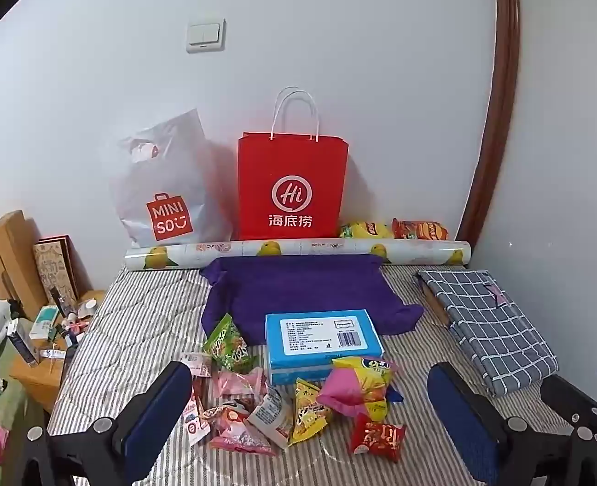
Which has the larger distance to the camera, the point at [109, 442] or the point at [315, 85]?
the point at [315, 85]
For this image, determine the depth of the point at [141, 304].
0.479 meters
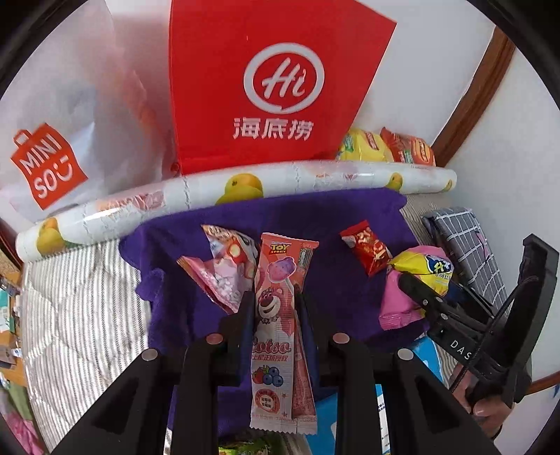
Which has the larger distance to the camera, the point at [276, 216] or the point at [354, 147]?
the point at [354, 147]
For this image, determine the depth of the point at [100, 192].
0.169 meters
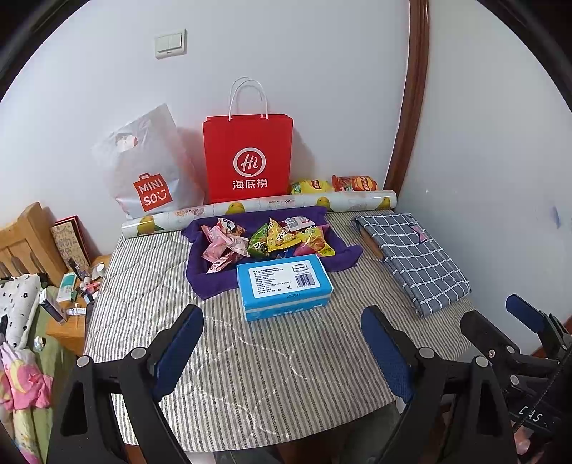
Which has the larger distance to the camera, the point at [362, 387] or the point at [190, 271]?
the point at [190, 271]
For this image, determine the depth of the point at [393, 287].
0.448 meters
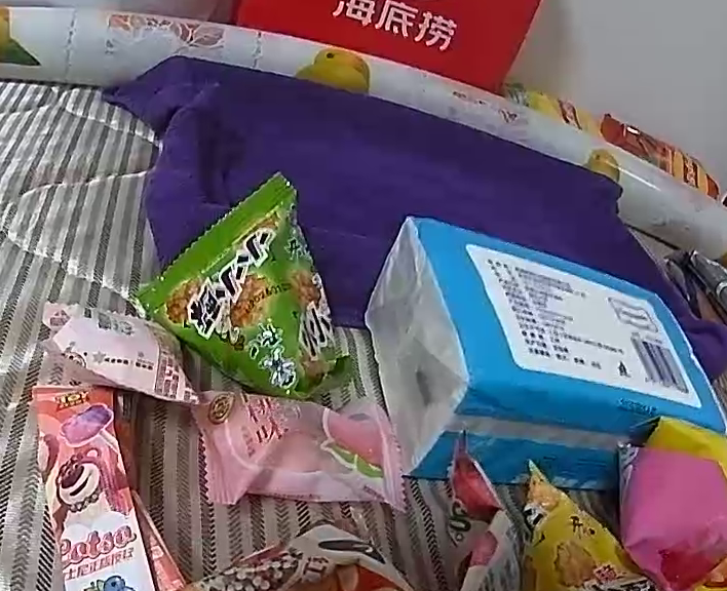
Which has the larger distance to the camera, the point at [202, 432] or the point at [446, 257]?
the point at [446, 257]
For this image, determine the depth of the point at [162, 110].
0.334 meters
